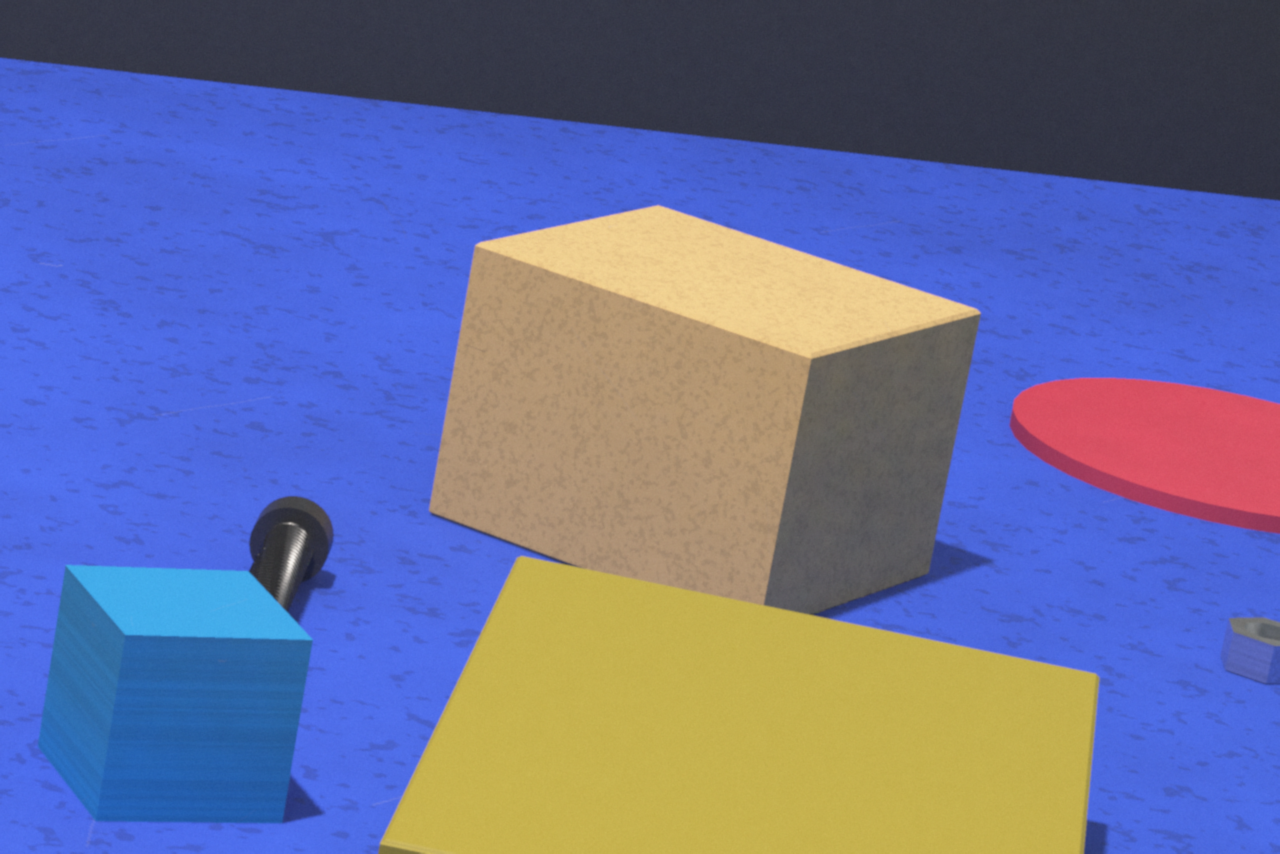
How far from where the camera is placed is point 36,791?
878 mm

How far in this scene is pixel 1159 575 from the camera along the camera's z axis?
1.116 metres

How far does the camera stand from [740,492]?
1.024m

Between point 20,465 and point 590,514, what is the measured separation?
11.6cm

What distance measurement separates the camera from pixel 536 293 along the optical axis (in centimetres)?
104.3

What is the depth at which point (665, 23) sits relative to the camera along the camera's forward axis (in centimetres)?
143.1

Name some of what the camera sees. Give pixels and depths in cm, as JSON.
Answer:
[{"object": "bolt", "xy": [289, 546], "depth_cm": 98.9}]

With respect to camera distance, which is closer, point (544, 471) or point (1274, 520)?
point (544, 471)

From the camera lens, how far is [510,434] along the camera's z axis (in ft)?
3.449

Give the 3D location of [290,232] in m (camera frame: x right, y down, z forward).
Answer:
(-0.085, -0.047, 1.264)

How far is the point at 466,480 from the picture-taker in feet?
3.474

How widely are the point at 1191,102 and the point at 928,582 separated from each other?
429 millimetres

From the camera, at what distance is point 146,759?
2.852ft

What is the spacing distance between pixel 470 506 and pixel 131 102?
0.336 m

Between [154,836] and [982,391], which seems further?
[982,391]

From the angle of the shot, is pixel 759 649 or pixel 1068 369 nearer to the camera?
pixel 759 649

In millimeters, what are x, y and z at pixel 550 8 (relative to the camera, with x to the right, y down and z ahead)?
(-24, -115, 1421)
